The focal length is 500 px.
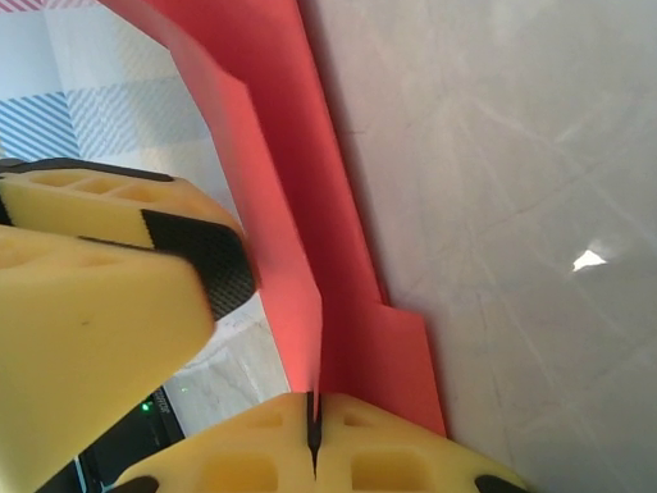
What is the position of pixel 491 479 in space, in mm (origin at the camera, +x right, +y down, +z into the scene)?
(20, 29, 63)

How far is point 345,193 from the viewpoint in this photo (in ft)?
0.248

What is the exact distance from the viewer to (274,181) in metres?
0.084

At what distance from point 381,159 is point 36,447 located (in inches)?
2.45

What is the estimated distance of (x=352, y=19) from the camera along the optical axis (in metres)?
0.066

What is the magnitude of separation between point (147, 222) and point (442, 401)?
65mm

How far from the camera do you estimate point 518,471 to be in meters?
0.064

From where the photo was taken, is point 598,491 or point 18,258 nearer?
point 598,491

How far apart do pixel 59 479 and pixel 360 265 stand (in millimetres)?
400

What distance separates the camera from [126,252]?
79 mm

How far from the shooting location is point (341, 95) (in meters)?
0.073

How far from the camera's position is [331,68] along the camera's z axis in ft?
0.242

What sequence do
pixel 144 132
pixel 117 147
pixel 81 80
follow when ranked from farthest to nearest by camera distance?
pixel 81 80 > pixel 117 147 > pixel 144 132

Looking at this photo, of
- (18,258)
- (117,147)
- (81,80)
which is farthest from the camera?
(81,80)

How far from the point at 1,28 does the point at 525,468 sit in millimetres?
611

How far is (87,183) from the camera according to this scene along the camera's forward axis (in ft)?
0.376

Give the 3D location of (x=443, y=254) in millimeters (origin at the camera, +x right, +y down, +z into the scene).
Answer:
(14, 1, 64)

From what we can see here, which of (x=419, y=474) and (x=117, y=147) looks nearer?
(x=419, y=474)

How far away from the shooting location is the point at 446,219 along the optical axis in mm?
62

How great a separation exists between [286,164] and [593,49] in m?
0.051

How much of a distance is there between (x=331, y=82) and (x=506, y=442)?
55 millimetres

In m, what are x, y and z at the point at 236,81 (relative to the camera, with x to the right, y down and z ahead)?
(-0.015, -0.027, 0.082)
